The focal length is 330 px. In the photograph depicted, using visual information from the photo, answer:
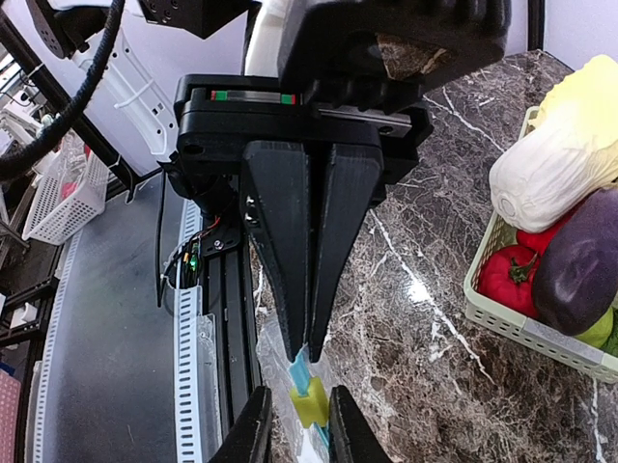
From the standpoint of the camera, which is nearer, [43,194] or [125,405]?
[125,405]

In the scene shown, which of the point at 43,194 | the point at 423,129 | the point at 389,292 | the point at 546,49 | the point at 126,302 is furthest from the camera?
the point at 43,194

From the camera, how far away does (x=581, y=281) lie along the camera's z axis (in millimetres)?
175

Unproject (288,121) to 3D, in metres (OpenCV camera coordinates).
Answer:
(-0.004, -0.037, 0.105)

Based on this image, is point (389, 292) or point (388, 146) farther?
point (389, 292)

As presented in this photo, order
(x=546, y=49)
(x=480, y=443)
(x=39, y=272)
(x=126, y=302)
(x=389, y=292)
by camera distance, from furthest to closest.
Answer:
(x=39, y=272)
(x=546, y=49)
(x=126, y=302)
(x=389, y=292)
(x=480, y=443)

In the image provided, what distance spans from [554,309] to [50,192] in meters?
1.103

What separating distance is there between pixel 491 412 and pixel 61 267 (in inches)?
33.71

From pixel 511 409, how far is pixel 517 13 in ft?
2.499

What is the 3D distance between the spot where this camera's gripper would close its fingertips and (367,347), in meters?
0.265

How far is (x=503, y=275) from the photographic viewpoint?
263 mm

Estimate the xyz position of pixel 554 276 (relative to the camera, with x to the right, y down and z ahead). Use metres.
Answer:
(0.189, 0.033, 0.194)

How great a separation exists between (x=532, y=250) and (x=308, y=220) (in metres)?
0.270

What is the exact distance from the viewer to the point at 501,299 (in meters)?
0.253

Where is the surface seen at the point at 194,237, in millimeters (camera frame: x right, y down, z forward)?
(-171, 9, 519)

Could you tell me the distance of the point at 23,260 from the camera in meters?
2.447

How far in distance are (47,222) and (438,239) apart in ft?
2.600

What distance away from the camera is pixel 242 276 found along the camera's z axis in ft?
1.499

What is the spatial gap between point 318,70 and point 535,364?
348mm

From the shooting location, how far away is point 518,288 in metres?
0.248

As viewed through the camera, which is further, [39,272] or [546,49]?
[39,272]

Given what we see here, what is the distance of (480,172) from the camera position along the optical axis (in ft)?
1.349

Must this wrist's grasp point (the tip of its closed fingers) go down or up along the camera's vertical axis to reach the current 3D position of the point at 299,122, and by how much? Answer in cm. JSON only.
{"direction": "up", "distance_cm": 8.9}

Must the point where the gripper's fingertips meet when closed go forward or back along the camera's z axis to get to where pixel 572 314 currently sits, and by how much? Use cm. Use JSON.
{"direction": "forward", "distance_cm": 8.4}

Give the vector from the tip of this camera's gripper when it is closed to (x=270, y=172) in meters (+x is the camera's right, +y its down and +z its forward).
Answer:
(-0.009, -0.071, 0.009)

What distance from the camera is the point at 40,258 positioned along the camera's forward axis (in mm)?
2310

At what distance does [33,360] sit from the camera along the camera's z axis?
51.3cm
